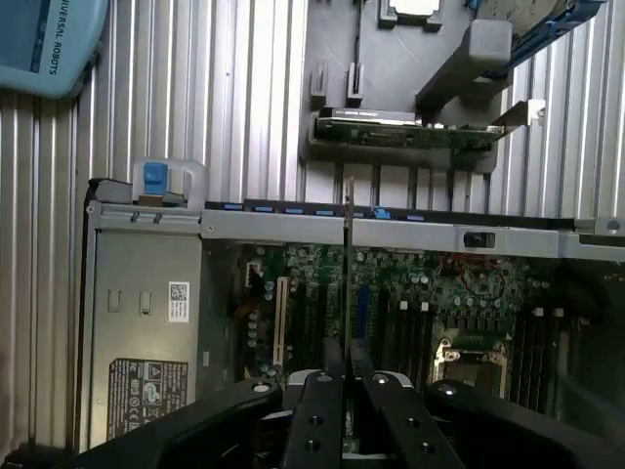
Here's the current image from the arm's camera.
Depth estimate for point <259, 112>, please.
The depth is 40.1 centimeters.

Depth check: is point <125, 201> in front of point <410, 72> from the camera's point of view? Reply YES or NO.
YES.

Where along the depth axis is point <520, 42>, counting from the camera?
About 30.8 centimeters.

